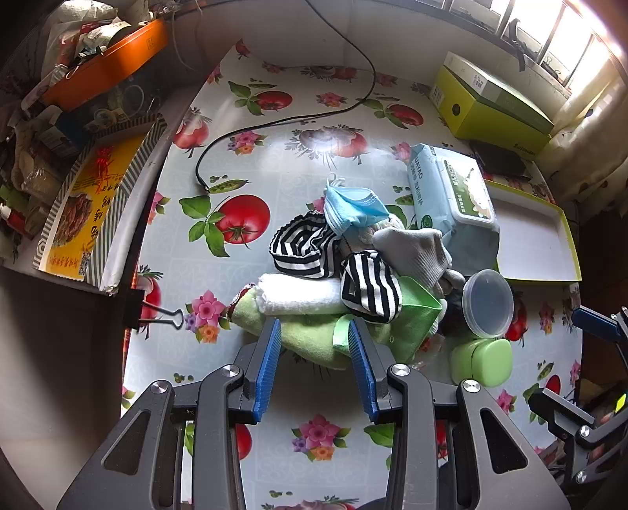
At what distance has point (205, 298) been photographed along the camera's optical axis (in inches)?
9.72

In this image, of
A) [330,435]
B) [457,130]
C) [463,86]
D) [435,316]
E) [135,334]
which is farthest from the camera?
[457,130]

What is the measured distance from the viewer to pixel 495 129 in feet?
1.021

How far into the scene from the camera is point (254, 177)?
0.299 m

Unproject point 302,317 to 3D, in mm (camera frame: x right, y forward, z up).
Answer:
(-9, 200, -45)

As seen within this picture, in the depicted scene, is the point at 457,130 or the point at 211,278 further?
the point at 457,130

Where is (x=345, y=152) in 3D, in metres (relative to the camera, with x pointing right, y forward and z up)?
(0.048, 0.318, 0.158)

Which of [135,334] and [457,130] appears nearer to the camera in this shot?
[135,334]

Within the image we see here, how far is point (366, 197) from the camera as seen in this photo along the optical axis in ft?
0.682

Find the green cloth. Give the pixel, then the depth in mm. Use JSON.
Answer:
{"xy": [314, 337], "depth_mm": 190}

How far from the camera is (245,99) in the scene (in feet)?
1.154

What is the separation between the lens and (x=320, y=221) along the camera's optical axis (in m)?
0.250

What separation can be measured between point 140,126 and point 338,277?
482 millimetres

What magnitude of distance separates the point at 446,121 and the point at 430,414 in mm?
505

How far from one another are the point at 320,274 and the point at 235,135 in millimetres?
270

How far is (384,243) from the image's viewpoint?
0.200 meters

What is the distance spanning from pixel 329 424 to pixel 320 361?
8.8 cm

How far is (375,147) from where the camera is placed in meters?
0.326
